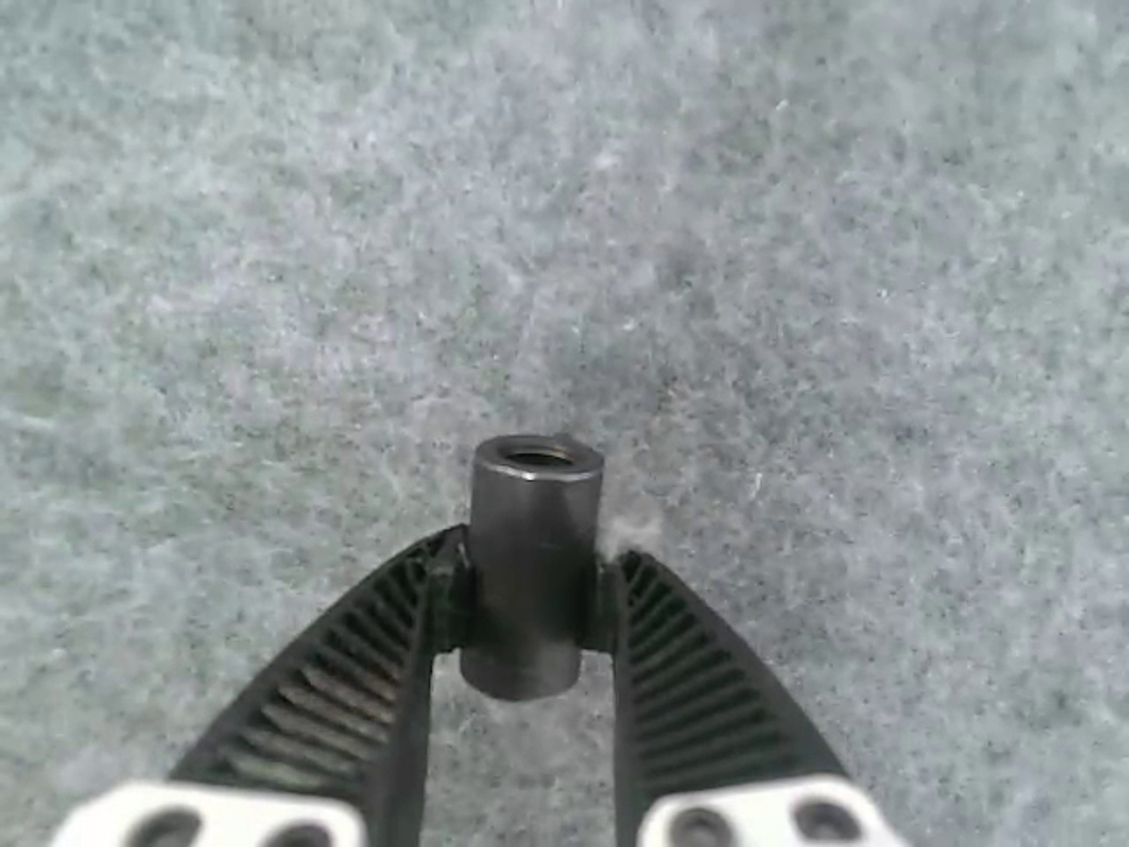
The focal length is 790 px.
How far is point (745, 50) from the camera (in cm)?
14.9
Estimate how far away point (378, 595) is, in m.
0.11
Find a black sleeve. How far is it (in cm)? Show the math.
Position in the image: (533, 512)
Edge pixels: (524, 700), (539, 434)
Size in pixels = √((539 - 524)² + (700 - 434)²) = 266 px
Physical size ≈ 4.1 cm
Depth = focal length · physical size / size in pixels = 790 · 4.1 / 266 = 12.2 cm
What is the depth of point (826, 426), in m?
0.15
